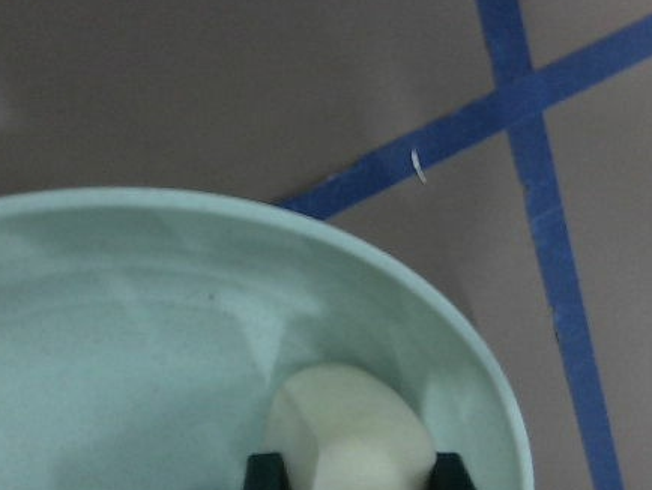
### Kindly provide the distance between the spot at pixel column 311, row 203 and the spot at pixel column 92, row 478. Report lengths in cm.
roughly 7.9 cm

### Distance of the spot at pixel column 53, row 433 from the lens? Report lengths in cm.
roughly 14.8 cm

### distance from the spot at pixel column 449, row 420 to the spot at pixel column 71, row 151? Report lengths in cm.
roughly 10.5 cm

